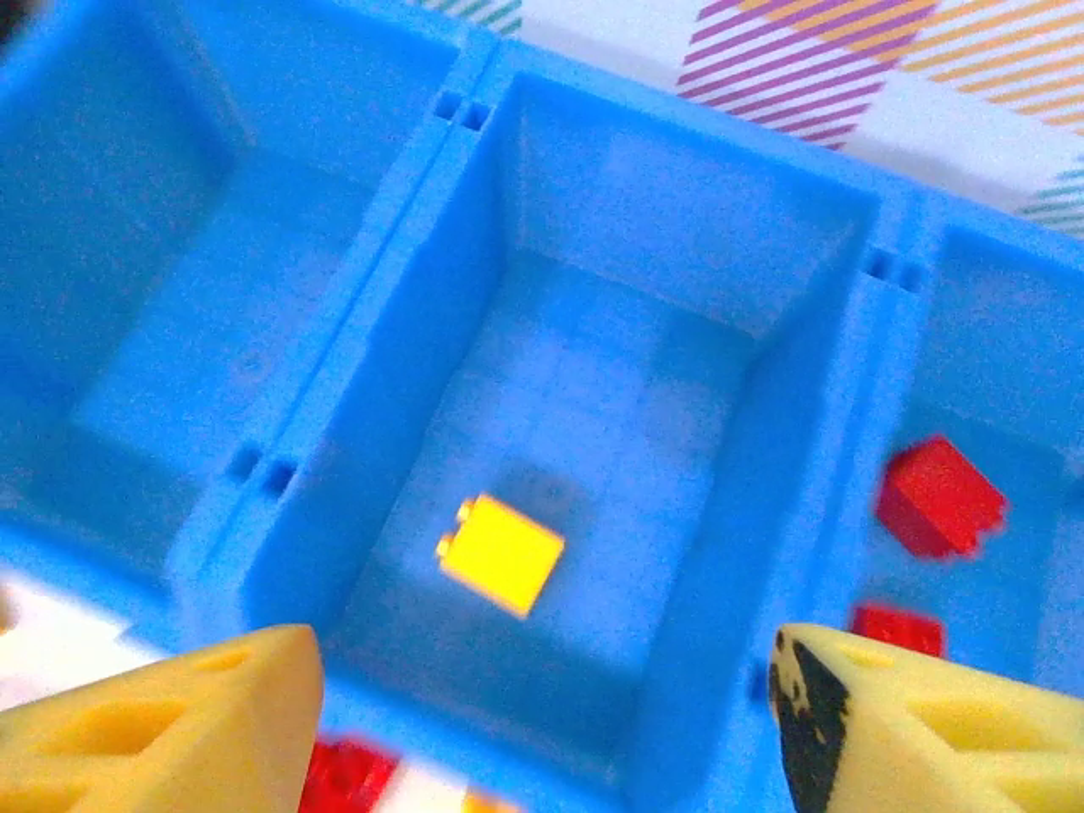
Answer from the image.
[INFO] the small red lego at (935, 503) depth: 11 inches
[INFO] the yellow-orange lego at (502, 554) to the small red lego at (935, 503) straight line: 7 inches
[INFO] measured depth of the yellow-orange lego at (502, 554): 10 inches
